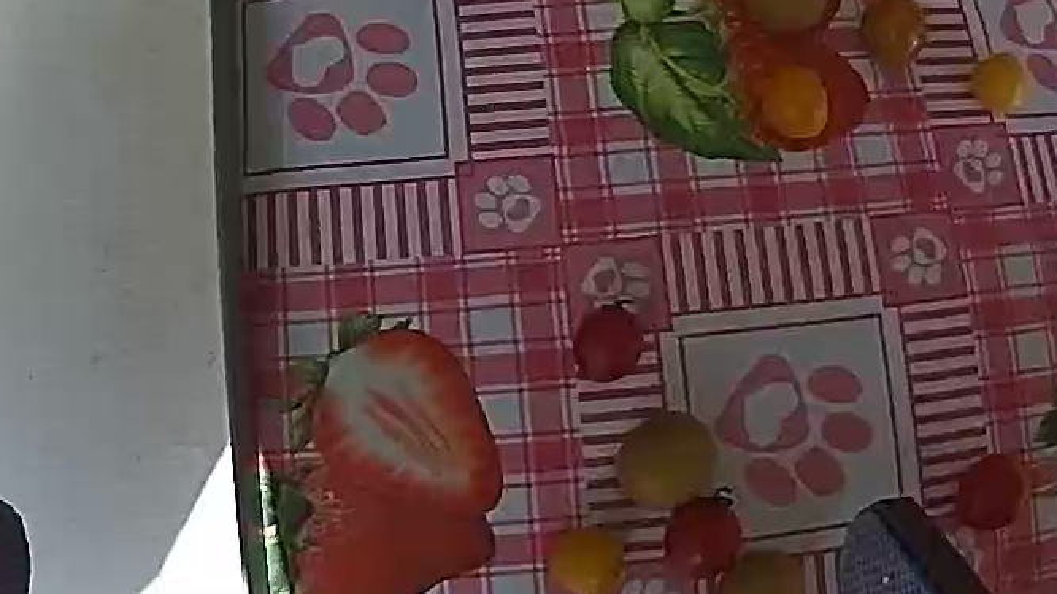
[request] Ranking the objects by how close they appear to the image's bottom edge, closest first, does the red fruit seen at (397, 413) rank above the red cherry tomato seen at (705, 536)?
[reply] No.
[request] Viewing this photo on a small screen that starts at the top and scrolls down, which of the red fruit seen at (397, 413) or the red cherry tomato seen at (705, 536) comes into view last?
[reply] The red cherry tomato.
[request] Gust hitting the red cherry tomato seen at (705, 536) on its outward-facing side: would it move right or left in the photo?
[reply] Left.
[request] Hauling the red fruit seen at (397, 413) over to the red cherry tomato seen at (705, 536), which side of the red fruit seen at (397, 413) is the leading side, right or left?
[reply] Right.
